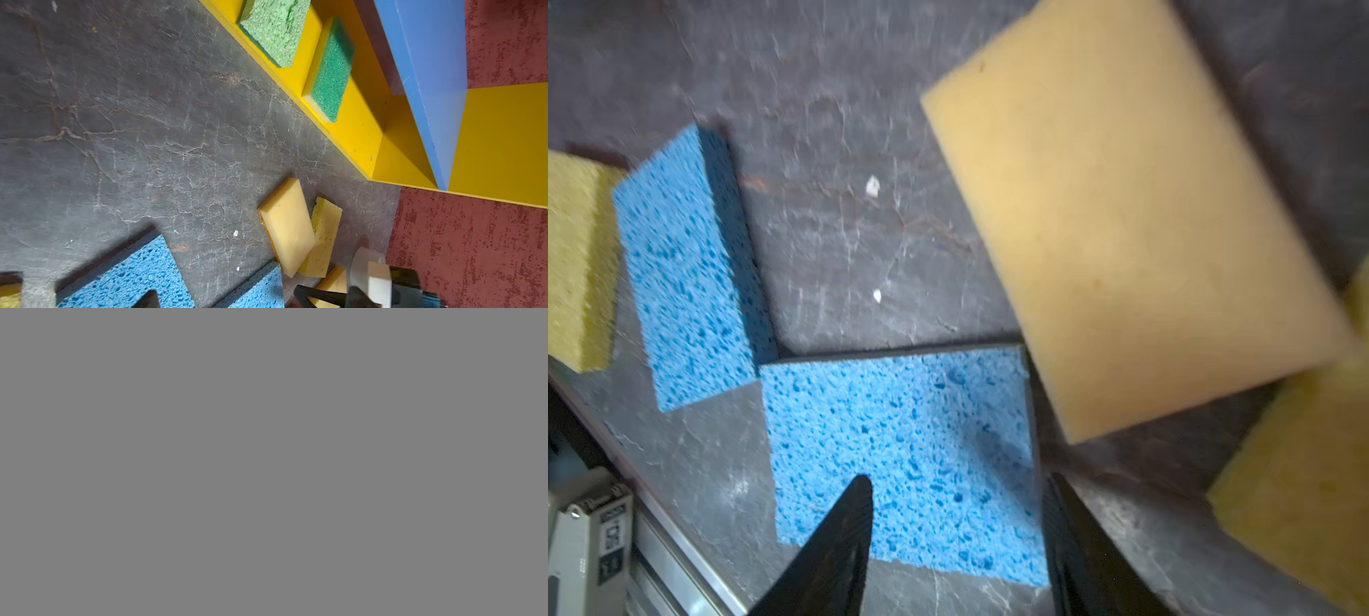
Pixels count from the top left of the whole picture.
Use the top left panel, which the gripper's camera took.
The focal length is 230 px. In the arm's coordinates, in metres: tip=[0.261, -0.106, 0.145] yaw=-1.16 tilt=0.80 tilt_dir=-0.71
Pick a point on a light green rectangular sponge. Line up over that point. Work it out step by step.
Light green rectangular sponge: at (277, 16)
Where the gripper would land: (139, 217)
Gap right in the image: about 0.131 m
Gap up in the image: about 0.176 m
Image right, in the arm's axes = (cos(yaw), sin(yaw)) = (cos(-1.16), sin(-1.16)) = (0.399, -0.917)
Image up, in the arm's axes = (-sin(yaw), cos(yaw)) = (0.917, 0.399)
Move = gap right * image right + gap up * image up = 0.131 * (0.399, -0.917) + 0.176 * (0.917, 0.399) = (0.214, -0.050) m
Target = tip + move = (0.261, -0.106) + (0.214, -0.050) = (0.475, -0.156) m
Length of the move = sqrt(0.214^2 + (-0.050)^2) = 0.220 m
Already lined up (within 0.02 m)? 0.220 >= 0.02, so no
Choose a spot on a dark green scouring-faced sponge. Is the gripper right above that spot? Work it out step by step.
Dark green scouring-faced sponge: at (330, 71)
Where the gripper would land: (139, 217)
Gap right in the image: about 0.243 m
Gap up in the image: about 0.144 m
Image right, in the arm's axes = (cos(yaw), sin(yaw)) = (cos(-1.16), sin(-1.16)) = (0.399, -0.917)
Image up, in the arm's axes = (-sin(yaw), cos(yaw)) = (0.917, 0.399)
Move = gap right * image right + gap up * image up = 0.243 * (0.399, -0.917) + 0.144 * (0.917, 0.399) = (0.229, -0.165) m
Target = tip + move = (0.261, -0.106) + (0.229, -0.165) = (0.490, -0.271) m
Length of the move = sqrt(0.229^2 + (-0.165)^2) = 0.282 m
Lined up (within 0.02 m)? 0.282 >= 0.02, so no
